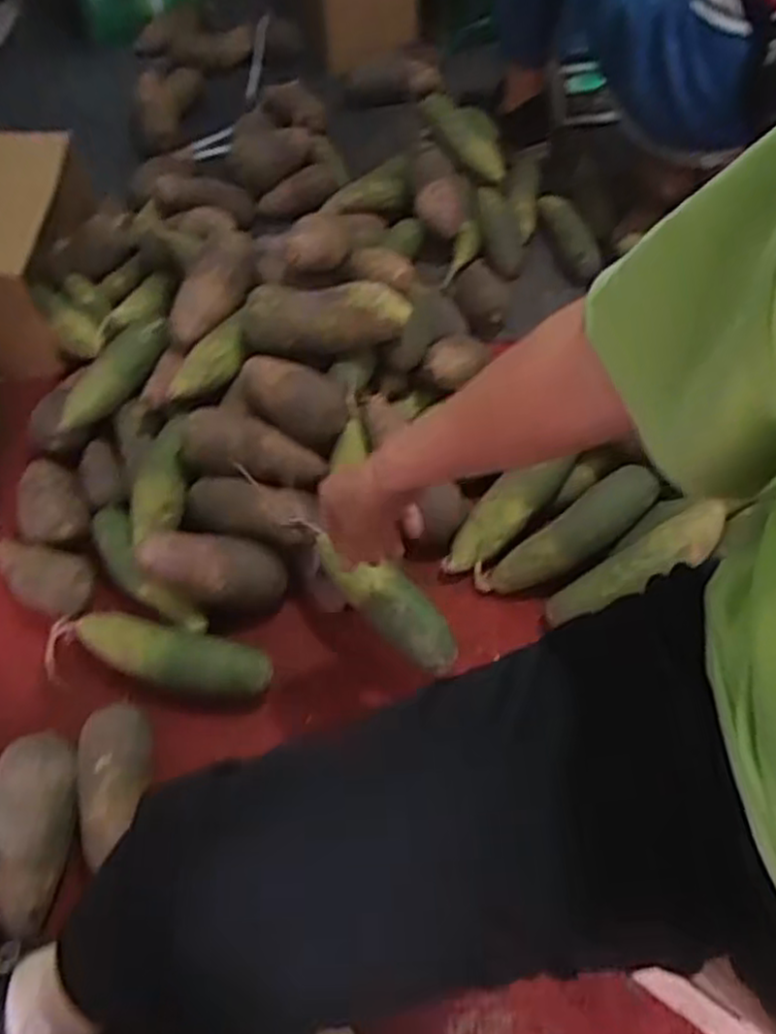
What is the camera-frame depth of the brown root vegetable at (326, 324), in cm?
84.4
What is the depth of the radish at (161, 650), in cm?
74.3
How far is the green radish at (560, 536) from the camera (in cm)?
78.7
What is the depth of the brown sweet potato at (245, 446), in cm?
81.7
